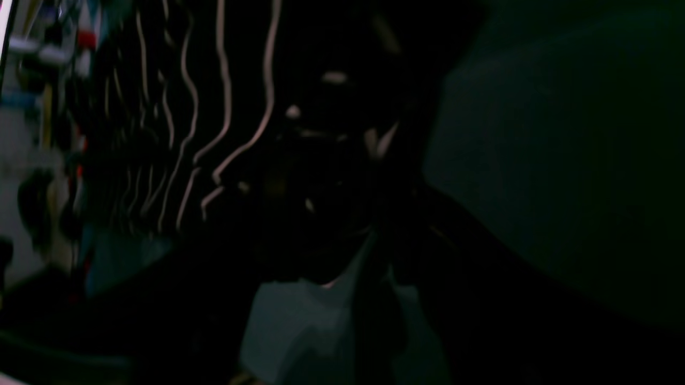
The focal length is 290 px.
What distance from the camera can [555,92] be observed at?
96 mm

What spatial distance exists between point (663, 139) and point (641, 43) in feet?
0.10

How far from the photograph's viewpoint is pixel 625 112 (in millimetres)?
85

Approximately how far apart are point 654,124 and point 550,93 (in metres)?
0.03

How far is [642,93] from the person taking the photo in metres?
0.08

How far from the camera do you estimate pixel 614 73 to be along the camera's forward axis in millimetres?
87

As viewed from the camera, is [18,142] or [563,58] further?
[18,142]

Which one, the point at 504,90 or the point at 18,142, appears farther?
the point at 18,142

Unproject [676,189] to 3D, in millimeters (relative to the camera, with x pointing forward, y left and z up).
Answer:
(78, -91, 1)

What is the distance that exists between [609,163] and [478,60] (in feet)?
0.18

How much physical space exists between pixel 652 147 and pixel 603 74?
2.6 centimetres

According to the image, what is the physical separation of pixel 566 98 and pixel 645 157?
27 mm

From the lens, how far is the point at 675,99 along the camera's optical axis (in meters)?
0.08

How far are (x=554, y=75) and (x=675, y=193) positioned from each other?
0.05 m

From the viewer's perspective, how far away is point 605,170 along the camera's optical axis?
0.287ft

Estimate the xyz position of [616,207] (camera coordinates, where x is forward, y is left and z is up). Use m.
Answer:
(0.086, -0.081, -0.004)

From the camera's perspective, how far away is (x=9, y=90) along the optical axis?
0.93 metres

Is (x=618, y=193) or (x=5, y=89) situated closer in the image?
(x=618, y=193)

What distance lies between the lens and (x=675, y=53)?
7.9cm

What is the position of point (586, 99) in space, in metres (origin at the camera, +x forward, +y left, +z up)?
(0.091, -0.077, 0.029)

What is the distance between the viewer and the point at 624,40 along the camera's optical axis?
0.284 feet
